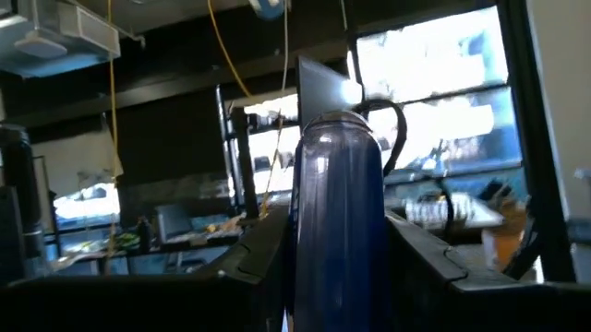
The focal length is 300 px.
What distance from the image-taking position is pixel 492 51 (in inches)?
115.89

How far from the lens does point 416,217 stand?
2.909 ft

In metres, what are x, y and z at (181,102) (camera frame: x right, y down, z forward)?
(-1.338, -0.758, 3.415)

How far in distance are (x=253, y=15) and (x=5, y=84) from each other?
318.1 cm

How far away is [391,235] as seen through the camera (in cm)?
8.2

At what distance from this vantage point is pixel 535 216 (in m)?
0.497

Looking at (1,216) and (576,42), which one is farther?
(576,42)

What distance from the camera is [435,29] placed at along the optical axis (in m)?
3.007

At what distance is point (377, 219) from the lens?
0.089 metres

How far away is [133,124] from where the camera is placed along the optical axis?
11.369 feet

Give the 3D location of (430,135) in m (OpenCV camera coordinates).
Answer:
(1.357, -0.346, 3.049)

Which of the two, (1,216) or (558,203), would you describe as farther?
(558,203)

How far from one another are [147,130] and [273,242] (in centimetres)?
382.1

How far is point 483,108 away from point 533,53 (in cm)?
291.5

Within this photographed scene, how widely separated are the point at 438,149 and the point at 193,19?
303.6 centimetres

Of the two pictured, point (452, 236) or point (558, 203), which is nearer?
point (558, 203)

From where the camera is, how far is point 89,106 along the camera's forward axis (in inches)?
138.01
